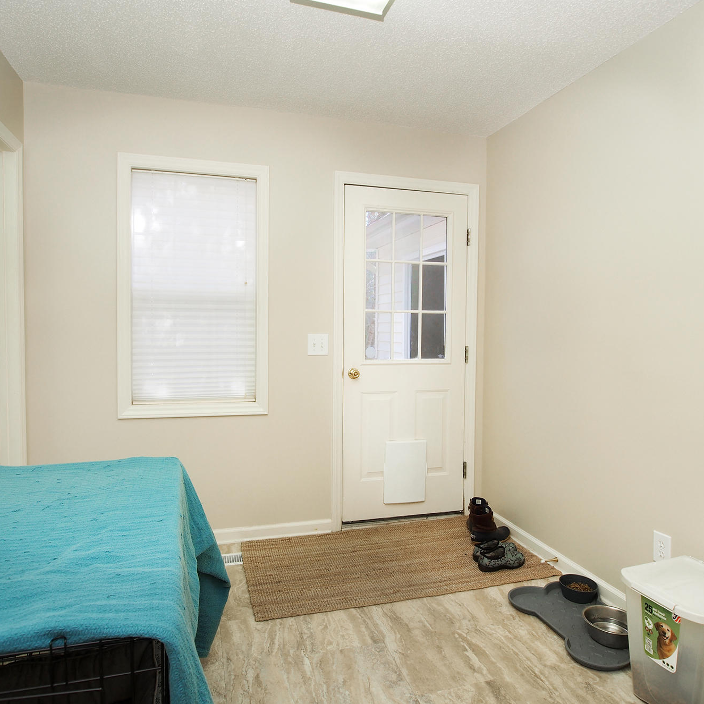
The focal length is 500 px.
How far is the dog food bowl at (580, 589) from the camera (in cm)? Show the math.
Edges: (560, 585), (597, 586)
Actual size ≈ 17.0 cm
Size in pixels = √((597 - 560)² + (586 - 585)²) = 37 px
Depth = focal length × actual size / size in pixels = 500 × 17.0 / 37 = 229.7 cm
